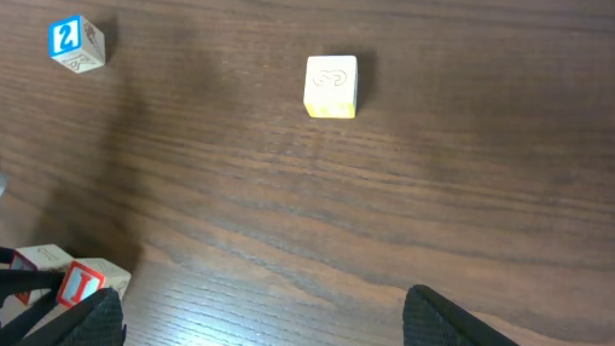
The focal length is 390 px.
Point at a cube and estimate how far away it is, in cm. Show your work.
Position in the image: (331, 70)
Opposite edges: (330, 56), (330, 116)
Size in the image = 116 - 56 = 60 px
Actual size ~ 3.8 cm
Depth = focal length * actual size / size in the image = 390 * 3.8 / 60 = 24.7 cm
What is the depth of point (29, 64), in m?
0.346
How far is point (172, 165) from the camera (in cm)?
28.8
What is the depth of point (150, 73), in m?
0.309
